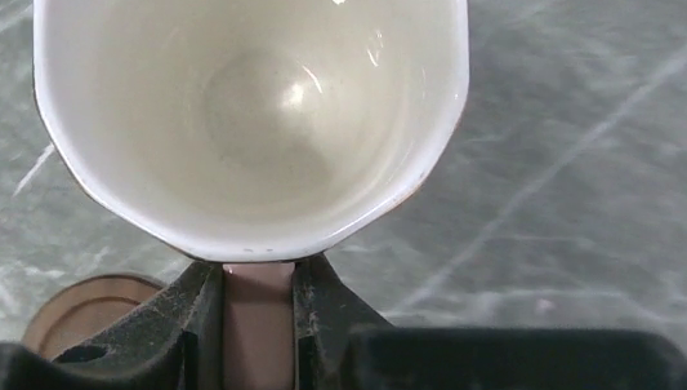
Query: does the spot at <184, 240> exceed 170 mm in distance from the camera
Yes or no?
Result: no
Query: does the spot at <289, 145> exceed 75 mm in distance from the camera
Yes or no?
Result: yes
Query: does the spot at <128, 133> exceed 65 mm in distance from the camera
Yes or no?
Result: yes
Query: does the spot at <228, 9> exceed 78 mm in distance from the camera
Yes or no?
Result: yes
Query: does the spot at <643, 145> exceed 100 mm in distance from the camera
Yes or no?
Result: yes
Query: does the spot at <445, 91> exceed 190 mm in distance from the camera
Yes or no?
Result: no
Query: What's the depth of the spot at <491, 288> in this frame?
Result: 311 mm
Query: Could you work out the distance between the spot at <445, 91> and the spot at <184, 240>?
Result: 53 mm
